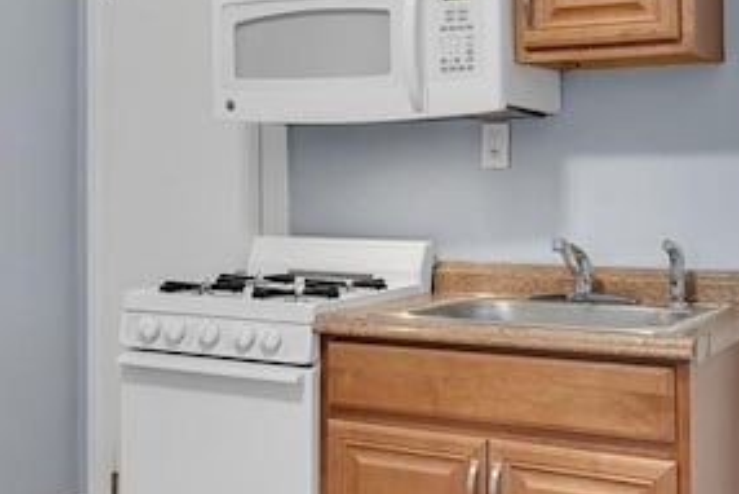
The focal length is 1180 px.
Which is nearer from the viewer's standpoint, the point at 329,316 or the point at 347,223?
the point at 329,316

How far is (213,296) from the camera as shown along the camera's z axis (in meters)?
2.64

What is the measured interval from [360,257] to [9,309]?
1.08 m

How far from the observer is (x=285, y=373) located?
250cm

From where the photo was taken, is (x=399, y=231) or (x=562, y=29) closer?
(x=562, y=29)

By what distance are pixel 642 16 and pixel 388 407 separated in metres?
0.96

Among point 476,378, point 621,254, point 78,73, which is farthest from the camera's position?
point 78,73

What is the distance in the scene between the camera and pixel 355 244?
9.96 ft

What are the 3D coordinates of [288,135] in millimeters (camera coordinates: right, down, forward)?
(-224, -305, 3206)

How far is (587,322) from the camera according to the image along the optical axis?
2.70m

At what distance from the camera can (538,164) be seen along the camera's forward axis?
2890 mm

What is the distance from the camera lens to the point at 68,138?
139 inches

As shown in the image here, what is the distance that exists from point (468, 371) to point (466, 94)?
0.62 meters

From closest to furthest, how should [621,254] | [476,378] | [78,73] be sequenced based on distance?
[476,378], [621,254], [78,73]

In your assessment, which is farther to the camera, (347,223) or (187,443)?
(347,223)

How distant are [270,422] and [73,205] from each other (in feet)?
4.40

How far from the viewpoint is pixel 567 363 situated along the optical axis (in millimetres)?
2257

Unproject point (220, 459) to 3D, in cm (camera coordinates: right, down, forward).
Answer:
(-33, 46, 260)

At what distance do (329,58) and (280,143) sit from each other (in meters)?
0.52

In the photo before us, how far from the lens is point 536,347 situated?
7.46 ft

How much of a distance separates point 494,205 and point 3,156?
4.64 feet

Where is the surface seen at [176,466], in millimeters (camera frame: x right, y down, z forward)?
(-432, 488, 2656)

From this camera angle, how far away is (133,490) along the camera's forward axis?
2728 millimetres
